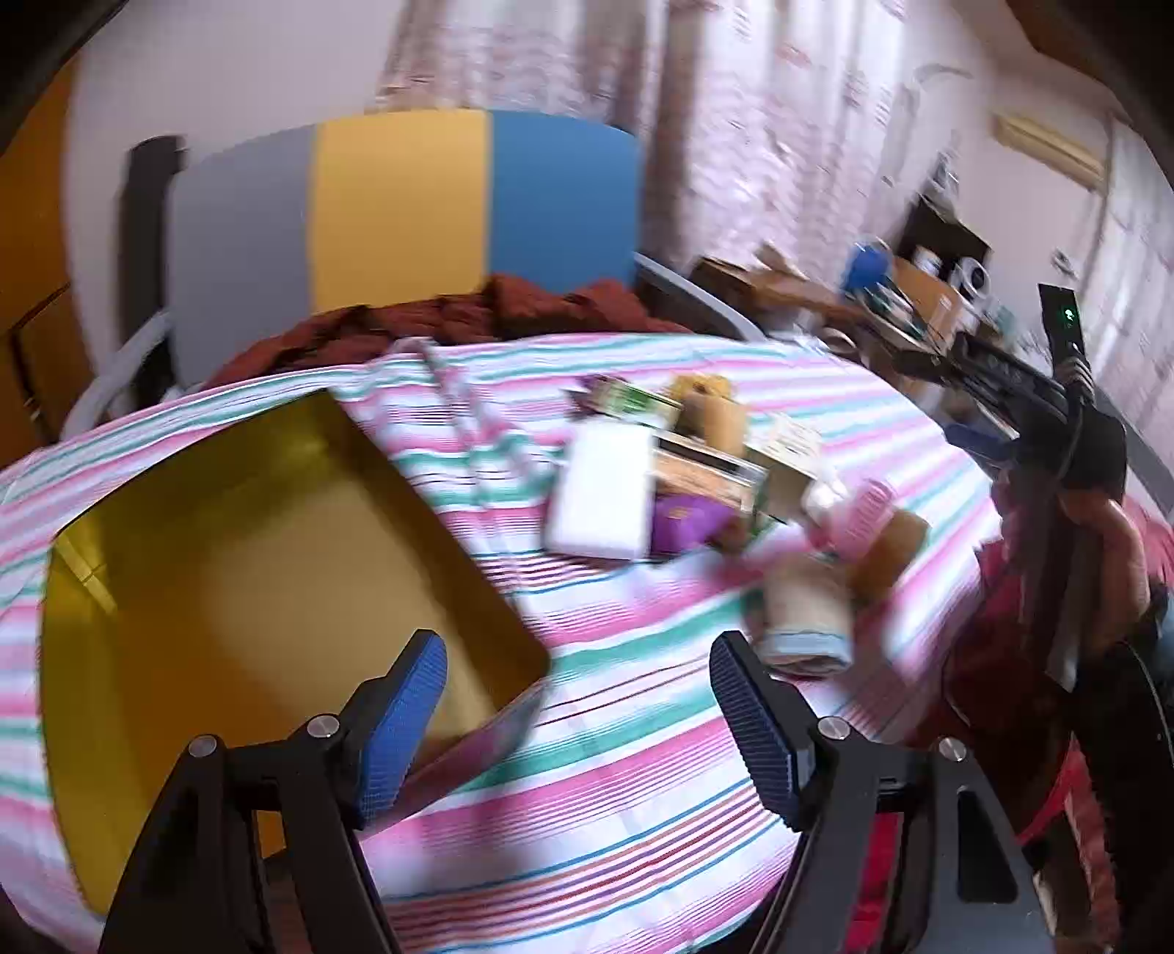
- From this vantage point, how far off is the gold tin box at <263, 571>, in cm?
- 23.8 centimetres
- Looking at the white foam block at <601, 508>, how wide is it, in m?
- 0.061 metres
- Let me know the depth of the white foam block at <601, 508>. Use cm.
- 28.1 centimetres
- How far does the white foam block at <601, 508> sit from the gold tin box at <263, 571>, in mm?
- 224 millimetres
